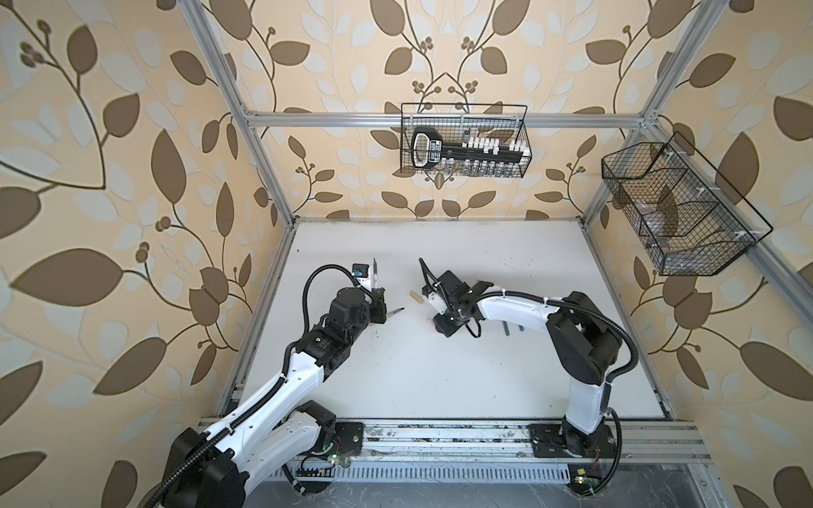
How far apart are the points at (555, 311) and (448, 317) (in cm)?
32.1
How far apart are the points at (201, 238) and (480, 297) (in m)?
0.70
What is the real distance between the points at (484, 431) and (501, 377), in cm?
15.2
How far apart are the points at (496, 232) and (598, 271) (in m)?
0.37
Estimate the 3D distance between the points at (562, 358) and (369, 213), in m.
0.91
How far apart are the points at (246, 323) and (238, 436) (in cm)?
64.1
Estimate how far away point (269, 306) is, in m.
1.01
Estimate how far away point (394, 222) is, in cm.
122.8
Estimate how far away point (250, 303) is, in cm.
99.9
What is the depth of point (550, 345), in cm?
52.0
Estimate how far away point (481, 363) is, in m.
0.87
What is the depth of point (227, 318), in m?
0.89
